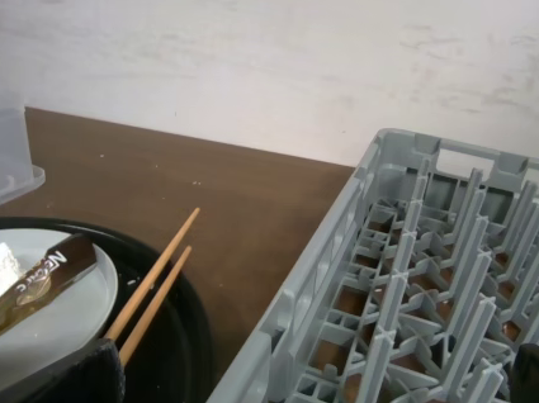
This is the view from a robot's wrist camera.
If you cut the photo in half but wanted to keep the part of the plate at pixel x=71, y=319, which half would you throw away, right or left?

right

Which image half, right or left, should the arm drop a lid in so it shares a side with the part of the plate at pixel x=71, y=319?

left

